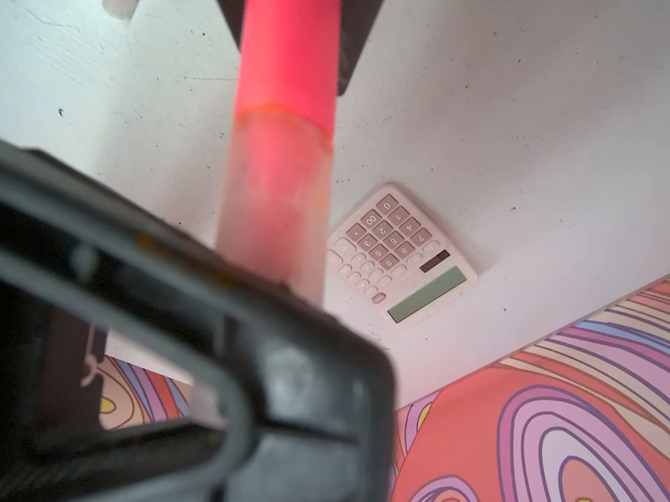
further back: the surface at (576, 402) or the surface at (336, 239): The surface at (576, 402)
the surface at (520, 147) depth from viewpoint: 328 mm
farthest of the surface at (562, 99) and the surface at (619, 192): The surface at (619, 192)
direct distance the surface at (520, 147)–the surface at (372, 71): 152 mm
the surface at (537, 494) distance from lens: 469 mm
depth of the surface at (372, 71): 283 mm
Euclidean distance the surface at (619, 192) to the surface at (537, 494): 374 mm
